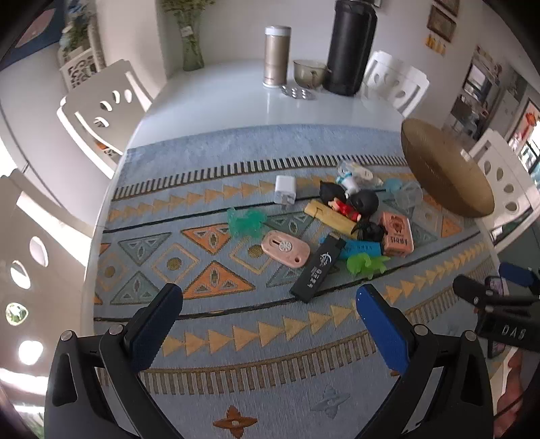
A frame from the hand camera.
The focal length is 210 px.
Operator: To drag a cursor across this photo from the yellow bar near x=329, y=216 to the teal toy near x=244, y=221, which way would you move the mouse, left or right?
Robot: left
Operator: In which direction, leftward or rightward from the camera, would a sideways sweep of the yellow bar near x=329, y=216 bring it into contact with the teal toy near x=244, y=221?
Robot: leftward
